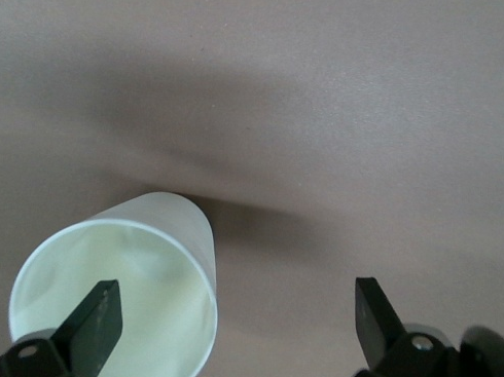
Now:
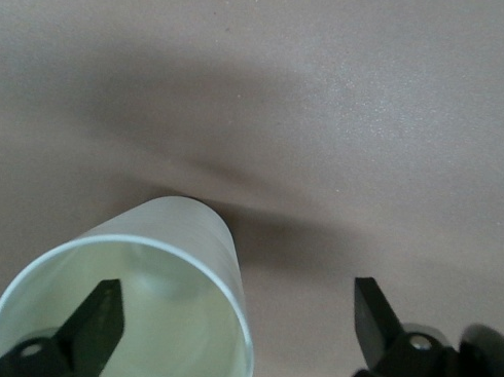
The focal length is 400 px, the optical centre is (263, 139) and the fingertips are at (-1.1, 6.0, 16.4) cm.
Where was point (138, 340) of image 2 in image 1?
[133, 314]
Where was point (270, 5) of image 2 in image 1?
[237, 28]
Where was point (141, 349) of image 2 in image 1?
[134, 318]
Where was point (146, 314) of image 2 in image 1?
[140, 292]
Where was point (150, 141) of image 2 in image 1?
[142, 138]
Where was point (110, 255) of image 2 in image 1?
[109, 238]
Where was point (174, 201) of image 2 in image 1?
[166, 195]
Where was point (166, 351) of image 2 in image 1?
[155, 320]
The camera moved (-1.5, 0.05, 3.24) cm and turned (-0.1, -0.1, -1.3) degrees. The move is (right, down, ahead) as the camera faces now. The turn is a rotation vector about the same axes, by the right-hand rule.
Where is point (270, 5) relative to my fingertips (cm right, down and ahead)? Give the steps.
Match in image 1: (237, 28)
Lens distortion: small
Without the rotation = (237, 28) rotated by (0.1, 0.1, 1.3) degrees = (240, 27)
Parallax in x = 240 − 270 = -30 px
Pixels from centre = 240 − 263 = -23 px
Depth = (focal length × move right − pixels from centre × move ahead) / parallax = (400 × (-1.5) − (-23) × 3.24) / (-30) = (-600 − (-74.52)) / (-30) = -525.48 / (-30) = 17.5 cm
Right of the camera = (x − centre x) × depth / focal length = (270 − 263) × 17.5 / 400 = 0.3 cm
Down from the camera = (y − centre y) × depth / focal length = (5 − 139) × 17.5 / 400 = -5.9 cm
Offset = (right, down, depth) − fingertips = (0.3, -5.9, 17.5) − (-1.1, 6.0, 16.4) = (1.4, -11.9, 1.1) cm
Between the fingers? no
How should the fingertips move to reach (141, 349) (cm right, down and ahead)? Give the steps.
Match in image 1: (134, 318)
Lens distortion: small
Without the rotation = (134, 318) rotated by (0.1, 0.1, 1.3) degrees = (131, 314)
Parallax in y = 314 − 349 = -35 px
Pixels from centre = 314 − 139 = 175 px
Depth = (focal length × move down − pixels from centre × move ahead) / parallax = (400 × 0.05 − 175 × 3.24) / (-35) = (20 − 567) / (-35) = -547 / (-35) = 15.6 cm
Right of the camera = (x − centre x) × depth / focal length = (141 − 263) × 15.6 / 400 = -4.8 cm
Down from the camera = (y − centre y) × depth / focal length = (349 − 139) × 15.6 / 400 = 8.2 cm
Offset = (right, down, depth) − fingertips = (-4.8, 8.2, 15.6) − (-1.1, 6.0, 16.4) = (-3.7, 2.2, -0.8) cm
Between the fingers? no
